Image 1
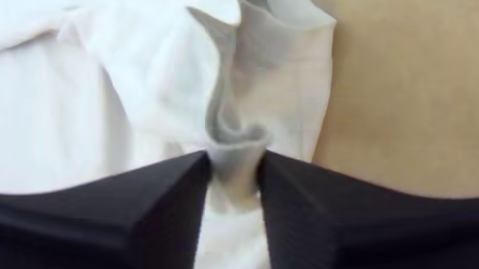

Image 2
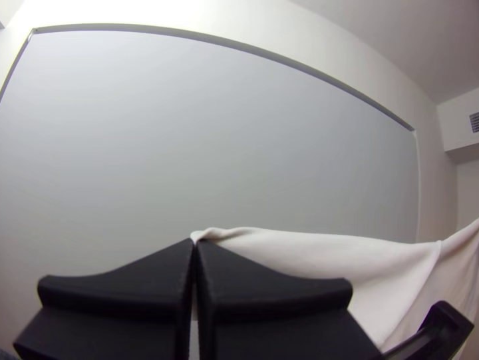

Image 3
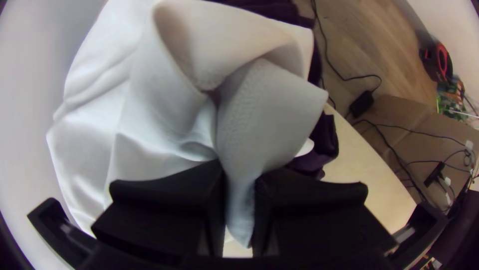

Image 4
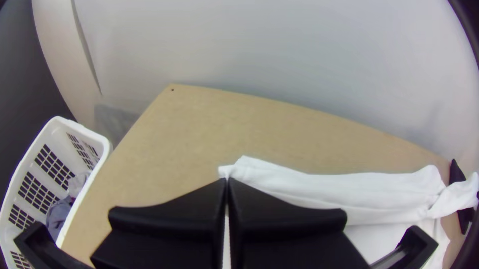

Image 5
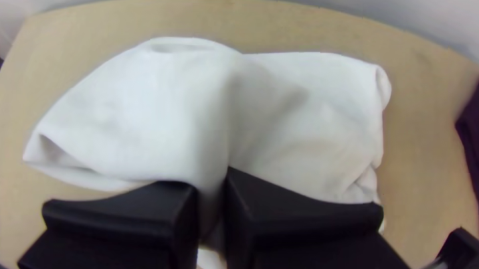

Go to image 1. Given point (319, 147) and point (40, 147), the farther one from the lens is point (40, 147).
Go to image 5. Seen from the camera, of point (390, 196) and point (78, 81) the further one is point (78, 81).
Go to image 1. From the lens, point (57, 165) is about two hundred forty-eight millimetres away.
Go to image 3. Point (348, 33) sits eight hundred eighteen millimetres from the camera.
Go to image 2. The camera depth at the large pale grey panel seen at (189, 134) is five hundred eighty-five millimetres.
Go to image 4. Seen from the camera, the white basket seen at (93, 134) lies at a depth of two hundred ninety-one millimetres.
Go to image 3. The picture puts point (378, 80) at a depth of eight hundred fifty-one millimetres.
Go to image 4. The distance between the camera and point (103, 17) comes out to two hundred ninety-seven millimetres.
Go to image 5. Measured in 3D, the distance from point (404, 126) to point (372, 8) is two hundred one millimetres.
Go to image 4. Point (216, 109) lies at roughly three hundred fifty-one millimetres from the camera.
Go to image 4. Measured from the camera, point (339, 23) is two hundred forty-seven millimetres away.
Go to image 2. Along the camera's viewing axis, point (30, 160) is four hundred forty-five millimetres out.
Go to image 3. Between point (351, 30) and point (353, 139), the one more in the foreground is point (353, 139).
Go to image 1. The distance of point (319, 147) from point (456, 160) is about ninety millimetres.
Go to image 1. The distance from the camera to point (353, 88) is one hundred ninety-eight millimetres.
